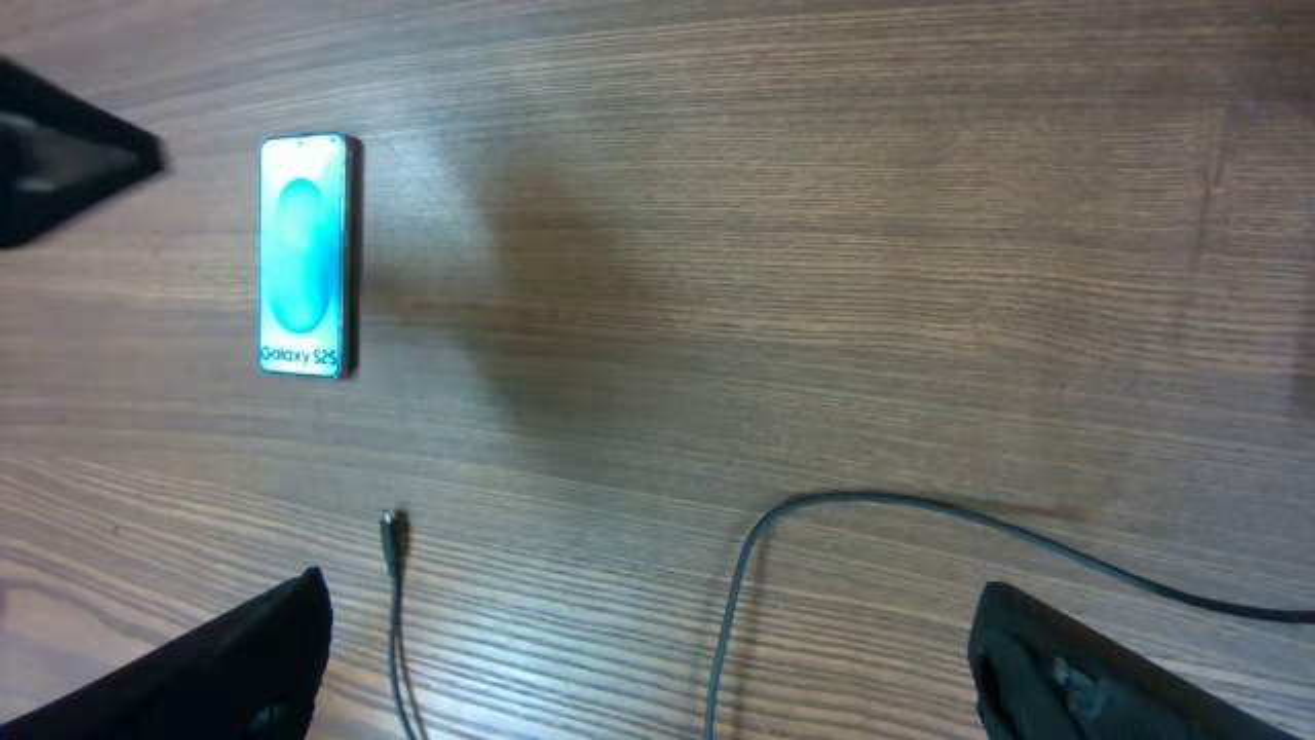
What's your best estimate of how long the phone is (inches)?
Answer:
about 5.7 inches
depth from camera for the phone
(in inches)
Answer:
about 15.9 inches
